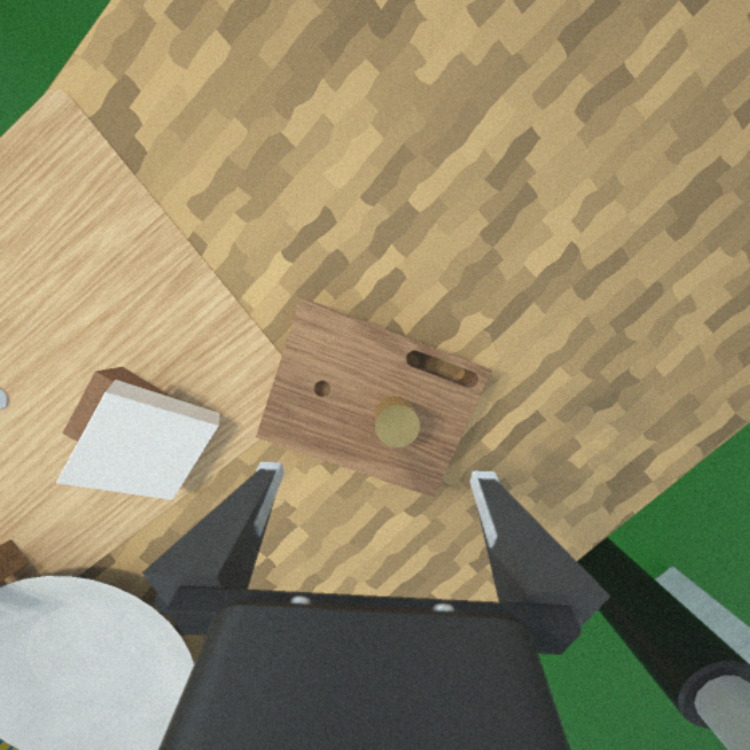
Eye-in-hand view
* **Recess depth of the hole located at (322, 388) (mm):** 9
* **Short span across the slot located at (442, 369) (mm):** 13
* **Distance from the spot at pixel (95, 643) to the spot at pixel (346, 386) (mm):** 385
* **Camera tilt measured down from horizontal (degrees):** 80
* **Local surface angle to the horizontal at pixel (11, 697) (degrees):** 21
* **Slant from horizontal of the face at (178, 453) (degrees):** 28
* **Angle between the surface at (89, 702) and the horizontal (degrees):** 2
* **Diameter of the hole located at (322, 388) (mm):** 13
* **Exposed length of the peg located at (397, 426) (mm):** 26
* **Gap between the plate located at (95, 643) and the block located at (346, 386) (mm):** 205
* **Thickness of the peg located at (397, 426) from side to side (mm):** 32
